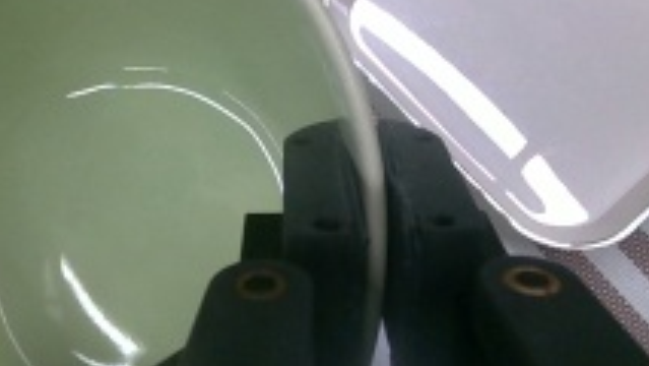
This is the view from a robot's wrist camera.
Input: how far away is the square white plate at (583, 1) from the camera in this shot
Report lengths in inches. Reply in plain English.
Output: The estimated depth of the square white plate at (583, 1) from the camera is 10.6 inches.
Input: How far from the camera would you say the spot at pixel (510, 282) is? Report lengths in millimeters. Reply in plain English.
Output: The spot at pixel (510, 282) appears at a camera distance of 71 millimeters.
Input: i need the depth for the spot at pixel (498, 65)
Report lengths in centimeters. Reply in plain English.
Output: Looking through the camera, the spot at pixel (498, 65) is about 27.0 centimeters away.
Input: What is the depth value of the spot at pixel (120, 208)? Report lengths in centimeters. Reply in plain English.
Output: Seen from the camera, the spot at pixel (120, 208) lies at a depth of 15.2 centimeters.
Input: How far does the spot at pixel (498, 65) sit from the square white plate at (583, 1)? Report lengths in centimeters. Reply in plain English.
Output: A string stretched from the square white plate at (583, 1) to the spot at pixel (498, 65) would measure 4.4 centimeters.
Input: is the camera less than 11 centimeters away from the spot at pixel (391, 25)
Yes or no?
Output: No.
